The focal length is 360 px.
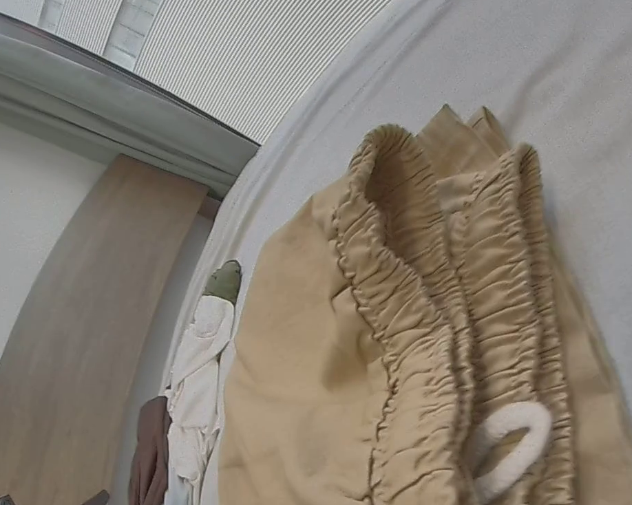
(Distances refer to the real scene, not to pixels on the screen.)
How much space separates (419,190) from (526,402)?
3.23 inches

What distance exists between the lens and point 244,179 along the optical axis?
48.65 inches

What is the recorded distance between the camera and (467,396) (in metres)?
0.077

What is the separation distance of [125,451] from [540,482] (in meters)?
1.100

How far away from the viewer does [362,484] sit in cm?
7.6

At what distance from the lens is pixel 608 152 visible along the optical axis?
0.102m

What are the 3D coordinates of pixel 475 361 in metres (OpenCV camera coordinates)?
(0.043, 0.029, 0.087)

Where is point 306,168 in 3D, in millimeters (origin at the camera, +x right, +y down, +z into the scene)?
(-14, -109, 497)

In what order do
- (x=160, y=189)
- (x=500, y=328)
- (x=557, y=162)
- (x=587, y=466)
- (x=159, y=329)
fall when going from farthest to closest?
(x=160, y=189), (x=159, y=329), (x=557, y=162), (x=500, y=328), (x=587, y=466)

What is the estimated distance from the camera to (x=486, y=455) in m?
0.070

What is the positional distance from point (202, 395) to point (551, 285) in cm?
43.9

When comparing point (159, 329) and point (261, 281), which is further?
point (159, 329)

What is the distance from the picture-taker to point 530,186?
10.9 cm

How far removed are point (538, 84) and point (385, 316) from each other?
149 millimetres

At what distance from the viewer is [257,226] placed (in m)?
0.620

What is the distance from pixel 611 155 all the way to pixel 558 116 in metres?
0.043

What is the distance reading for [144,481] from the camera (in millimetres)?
494

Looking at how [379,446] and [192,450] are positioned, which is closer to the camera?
[379,446]

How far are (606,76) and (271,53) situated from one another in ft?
4.201

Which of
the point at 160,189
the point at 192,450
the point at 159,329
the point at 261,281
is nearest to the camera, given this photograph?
the point at 261,281

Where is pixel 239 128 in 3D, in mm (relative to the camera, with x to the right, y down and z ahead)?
(-299, -469, 1437)

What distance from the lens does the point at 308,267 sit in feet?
0.680
